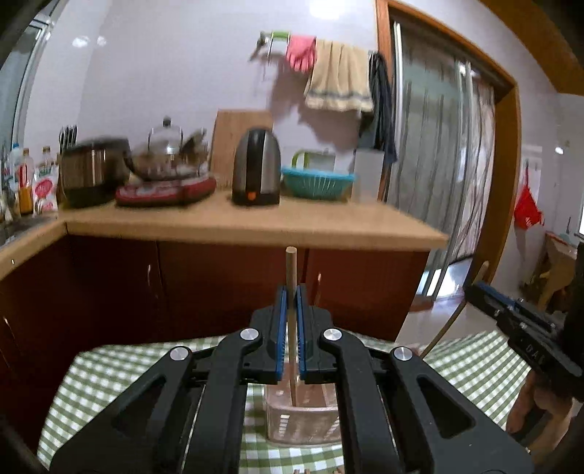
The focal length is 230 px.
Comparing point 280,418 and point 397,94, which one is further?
point 397,94

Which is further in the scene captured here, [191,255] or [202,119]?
[202,119]

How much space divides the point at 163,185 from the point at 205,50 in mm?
757

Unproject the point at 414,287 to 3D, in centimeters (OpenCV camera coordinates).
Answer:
(37.7, 15.9, 60.1)

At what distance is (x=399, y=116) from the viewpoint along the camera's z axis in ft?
3.354

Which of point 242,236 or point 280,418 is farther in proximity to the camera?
point 242,236

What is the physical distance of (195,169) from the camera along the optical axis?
2.276ft

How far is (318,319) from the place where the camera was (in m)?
0.090

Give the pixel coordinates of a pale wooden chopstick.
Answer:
[291,277]

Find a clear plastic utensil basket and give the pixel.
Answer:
(303,419)

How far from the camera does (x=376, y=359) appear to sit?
6.7 cm

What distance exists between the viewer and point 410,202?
1.385 m

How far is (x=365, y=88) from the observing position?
79.7 centimetres

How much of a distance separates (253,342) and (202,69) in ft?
3.791

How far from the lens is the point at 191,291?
0.524 m

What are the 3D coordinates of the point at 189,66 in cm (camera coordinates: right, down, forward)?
(-48.8, -80.4, 76.6)

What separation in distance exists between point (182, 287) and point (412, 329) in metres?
1.420

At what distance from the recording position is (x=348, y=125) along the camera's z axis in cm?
94.9

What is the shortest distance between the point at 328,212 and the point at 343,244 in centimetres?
18.3
